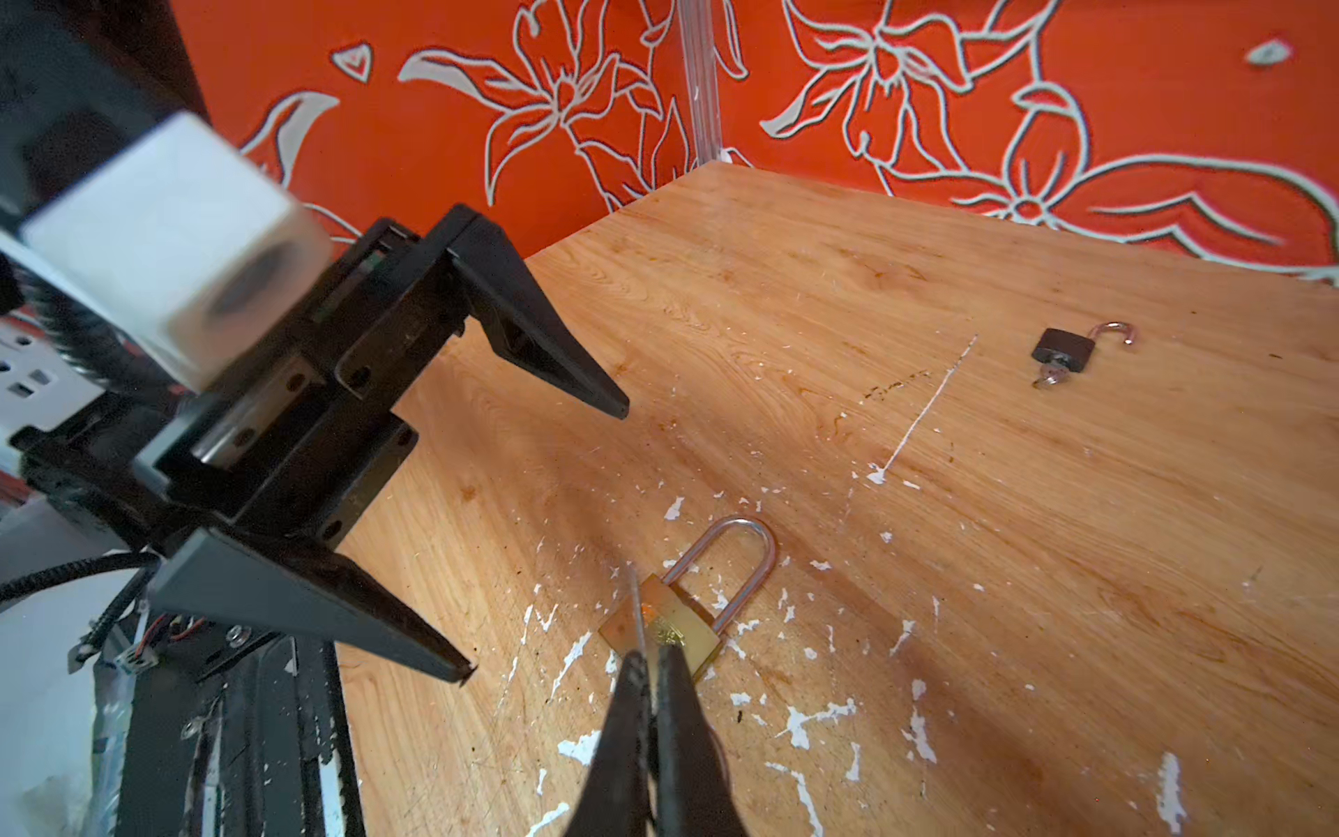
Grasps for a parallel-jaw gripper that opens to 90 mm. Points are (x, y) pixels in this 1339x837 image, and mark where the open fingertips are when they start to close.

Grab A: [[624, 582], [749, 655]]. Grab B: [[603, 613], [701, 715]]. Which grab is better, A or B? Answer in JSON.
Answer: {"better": "A", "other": "off_balance"}

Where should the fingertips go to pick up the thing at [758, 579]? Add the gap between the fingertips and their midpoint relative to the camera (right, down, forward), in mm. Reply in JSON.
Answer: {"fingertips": [[667, 555], [763, 621]], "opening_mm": 71, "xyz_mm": [36, 104, 286]}

